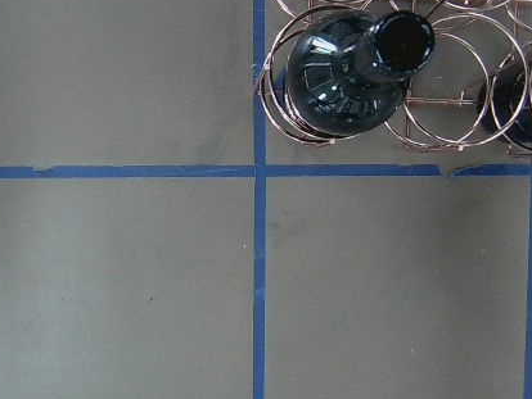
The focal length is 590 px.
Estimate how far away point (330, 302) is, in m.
0.513
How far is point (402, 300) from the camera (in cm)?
51.5
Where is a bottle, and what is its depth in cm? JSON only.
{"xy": [352, 63], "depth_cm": 29.3}
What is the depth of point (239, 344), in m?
0.514
